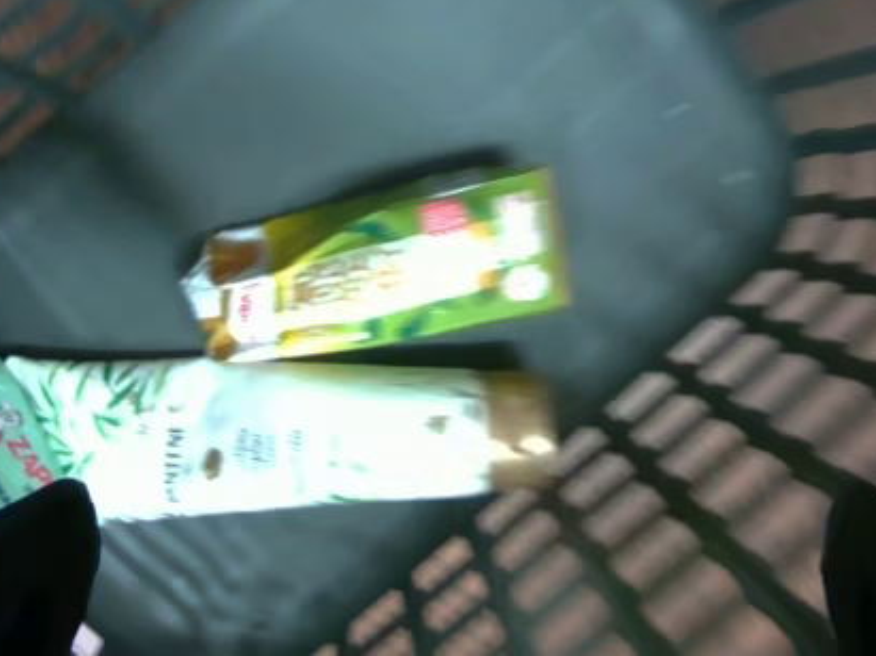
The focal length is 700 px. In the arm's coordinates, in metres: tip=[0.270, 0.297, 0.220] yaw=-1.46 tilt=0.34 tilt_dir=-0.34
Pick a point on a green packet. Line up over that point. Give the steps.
Green packet: pixel (425, 260)
Going straight down, the gripper lands at: (377, 302)
Offset right in the image ≈ 0.017 m
Offset up in the image ≈ 0.016 m
Image right, in the arm's axes = (cos(yaw), sin(yaw)) = (cos(-1.46), sin(-1.46)) = (0.111, -0.994)
Image up, in the arm's axes = (-sin(yaw), cos(yaw)) = (0.994, 0.111)
Move = offset right × image right + offset up × image up = 0.017 × (0.111, -0.994) + 0.016 × (0.994, 0.111) = (0.018, -0.015) m
New position = tip + move = (0.270, 0.297) + (0.018, -0.015) = (0.288, 0.282) m
Length of the move = √(0.018² + (-0.015)²) = 0.023 m
Lined up before moving (within 0.02 m)? 0.023 ≥ 0.02, so no
